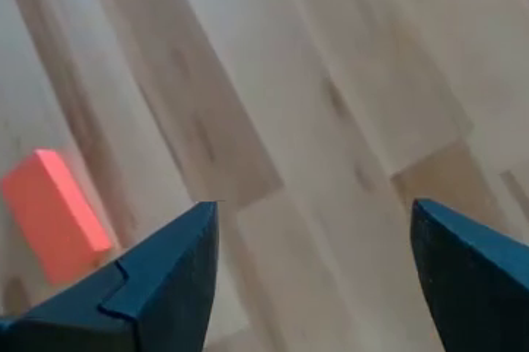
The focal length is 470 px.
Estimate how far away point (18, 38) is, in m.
0.262
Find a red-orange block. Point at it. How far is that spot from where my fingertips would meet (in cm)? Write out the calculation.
Where the fingertips would meet: pixel (321, 218), depth ≈ 10.9 cm
Red-orange block: pixel (66, 234), depth ≈ 22.6 cm
Forward = object depth − fingertip depth = 22.6 − 10.9 = 11.7 cm
Right of the fingertips ≈ -11.1 cm
Down from the fingertips ≈ 2.8 cm
Straight-line distance = √(forward² + right² + down²) = √(11.7² + (-11.1)² + 2.8²) = 16.4 cm
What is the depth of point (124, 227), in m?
0.242
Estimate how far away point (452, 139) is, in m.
0.221
